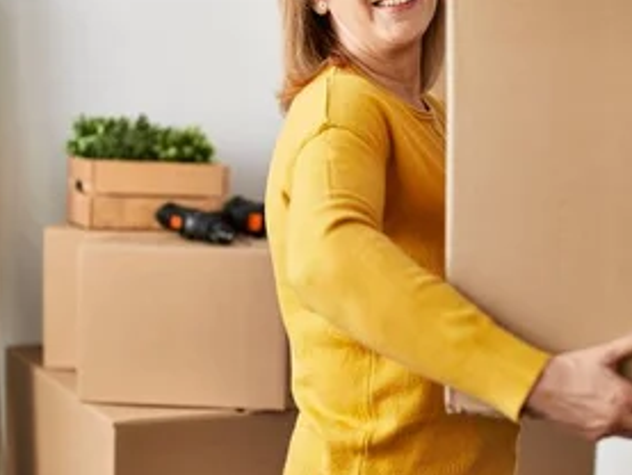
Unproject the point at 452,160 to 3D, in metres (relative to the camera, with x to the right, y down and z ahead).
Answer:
(0.13, -0.07, 1.25)

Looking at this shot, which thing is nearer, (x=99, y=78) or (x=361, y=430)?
(x=361, y=430)

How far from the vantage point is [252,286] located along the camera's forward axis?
7.34 feet

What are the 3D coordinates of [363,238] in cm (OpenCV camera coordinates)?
(4, 0, 119)

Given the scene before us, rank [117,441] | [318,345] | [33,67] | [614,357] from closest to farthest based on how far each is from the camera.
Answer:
1. [614,357]
2. [318,345]
3. [117,441]
4. [33,67]

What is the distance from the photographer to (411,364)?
3.89ft

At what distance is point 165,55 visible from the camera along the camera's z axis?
2893mm

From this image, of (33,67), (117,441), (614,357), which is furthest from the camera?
(33,67)

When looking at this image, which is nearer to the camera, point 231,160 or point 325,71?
point 325,71

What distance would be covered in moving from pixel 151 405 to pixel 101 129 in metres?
0.62

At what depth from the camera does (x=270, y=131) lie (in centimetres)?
302

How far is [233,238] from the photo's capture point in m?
2.39

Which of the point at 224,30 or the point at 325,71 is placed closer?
the point at 325,71

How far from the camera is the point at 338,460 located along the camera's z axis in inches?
54.5

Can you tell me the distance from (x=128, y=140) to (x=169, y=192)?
131 millimetres

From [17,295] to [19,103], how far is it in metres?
0.40

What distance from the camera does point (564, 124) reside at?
1219mm

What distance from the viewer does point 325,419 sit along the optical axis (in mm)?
1395

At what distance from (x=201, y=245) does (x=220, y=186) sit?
1.16 feet

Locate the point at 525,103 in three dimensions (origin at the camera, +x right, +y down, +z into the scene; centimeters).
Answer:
(20, -12, 123)

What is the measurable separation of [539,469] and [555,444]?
64mm

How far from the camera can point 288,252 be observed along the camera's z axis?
1245mm

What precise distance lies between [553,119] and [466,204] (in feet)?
0.37
